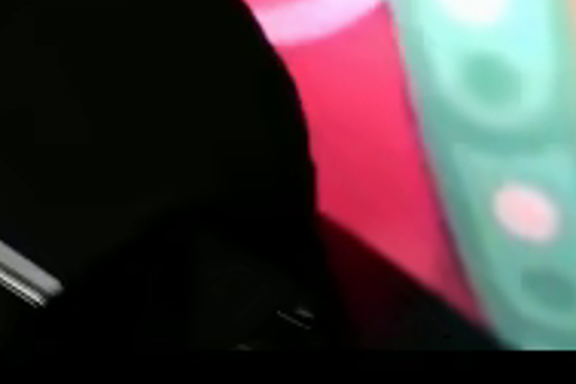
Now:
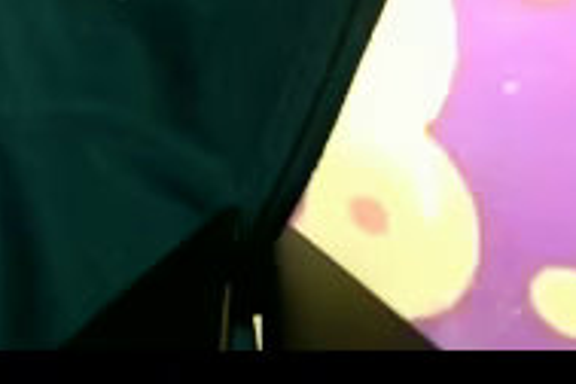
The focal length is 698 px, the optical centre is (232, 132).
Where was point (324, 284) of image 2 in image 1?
on the gripper
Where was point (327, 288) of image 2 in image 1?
on the gripper
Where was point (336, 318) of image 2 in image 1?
on the gripper
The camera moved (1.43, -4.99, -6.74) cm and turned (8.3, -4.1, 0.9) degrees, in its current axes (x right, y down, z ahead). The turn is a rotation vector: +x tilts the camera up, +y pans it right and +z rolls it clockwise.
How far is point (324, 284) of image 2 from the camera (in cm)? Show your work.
In image 1: it moves with the camera, so can't triangulate
Estimated depth ≈ 12.1 cm
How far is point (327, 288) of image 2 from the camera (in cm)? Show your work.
In image 1: it moves with the camera, so can't triangulate
Estimated depth ≈ 12.0 cm
